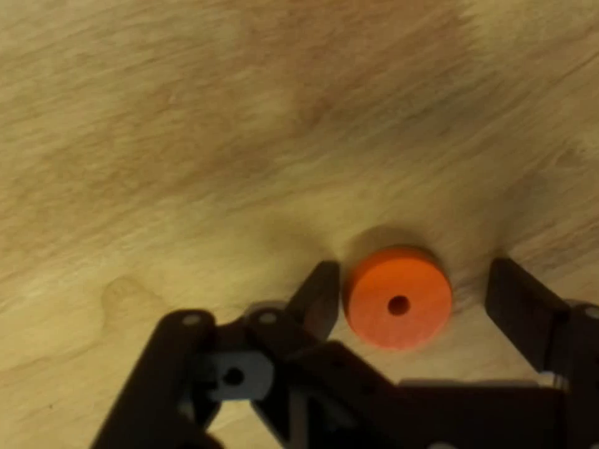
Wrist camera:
> What depth does the camera see the orange disk at 398,305 at?
Options: 6.1 inches | 1.3 inches | 2.9 inches | 13.1 inches
6.1 inches
> So how far away from us is the point at 143,231 in this picture?
Options: 3.0 inches | 6.0 inches | 11.7 inches
6.0 inches
> Tell me the distance between the camera and the point at 413,423.
Options: 0.5 inches | 1.6 inches | 0.9 inches | 2.9 inches
2.9 inches
> Estimate the distance from the camera to the point at 480,346.
Options: 39.8 inches | 21.9 inches | 12.1 inches | 6.7 inches
6.7 inches
> Estimate, in the real 3D scene, the distance from the point at 369,386 to the orange disk at 398,305.
Options: 2.9 inches | 4.0 inches
2.9 inches
> Is the point at 369,386 nearer to the camera than the point at 519,89, or the other way round?
Options: the point at 369,386 | the point at 519,89
the point at 369,386
> Estimate the camera's range to the point at 144,234.
Options: 6.0 inches | 9.7 inches
6.0 inches
